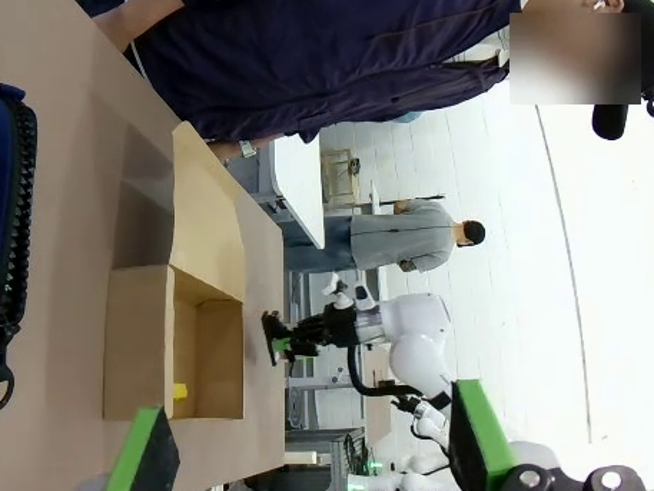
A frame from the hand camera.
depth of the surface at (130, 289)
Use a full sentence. From the viewpoint of this photo, the surface at (130, 289) is 0.58 m away.
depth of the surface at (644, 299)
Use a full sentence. From the viewpoint of this photo, the surface at (644, 299) is 3.70 m away.
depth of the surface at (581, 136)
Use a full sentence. From the viewpoint of this photo, the surface at (581, 136) is 4.23 m away.
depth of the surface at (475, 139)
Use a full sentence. From the viewpoint of this photo, the surface at (475, 139) is 4.51 m away.
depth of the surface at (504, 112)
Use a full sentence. From the viewpoint of this photo, the surface at (504, 112) is 4.50 m away.
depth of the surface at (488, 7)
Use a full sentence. From the viewpoint of this photo, the surface at (488, 7) is 0.72 m away.
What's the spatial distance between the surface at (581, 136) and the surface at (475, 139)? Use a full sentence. A straight line from the surface at (581, 136) to the surface at (475, 139) would be 0.99 m long.
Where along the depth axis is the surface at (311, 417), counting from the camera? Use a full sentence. From the lens, the surface at (311, 417) is about 3.59 m away.
